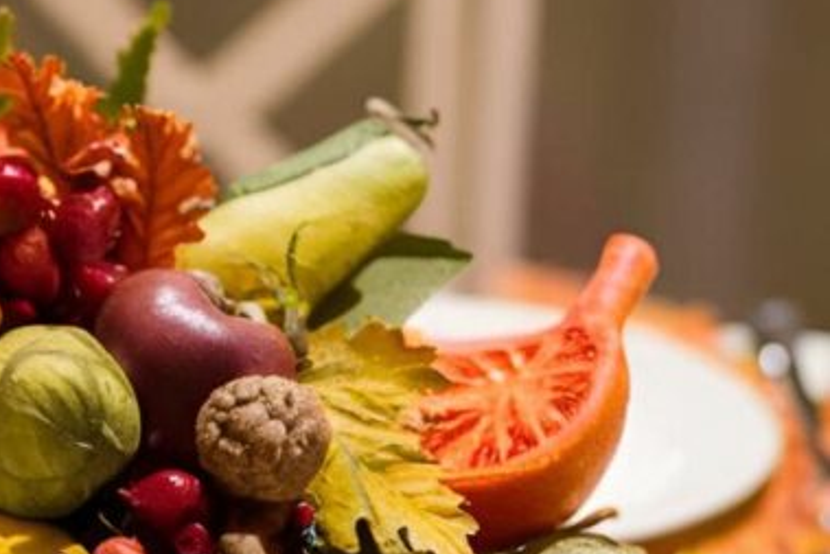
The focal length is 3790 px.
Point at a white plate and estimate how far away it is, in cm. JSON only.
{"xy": [662, 428], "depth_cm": 173.5}
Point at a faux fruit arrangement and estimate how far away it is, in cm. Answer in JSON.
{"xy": [143, 439], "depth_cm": 129.2}
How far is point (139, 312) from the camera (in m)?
1.289
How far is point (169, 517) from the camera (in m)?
1.258
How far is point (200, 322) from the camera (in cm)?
128.1
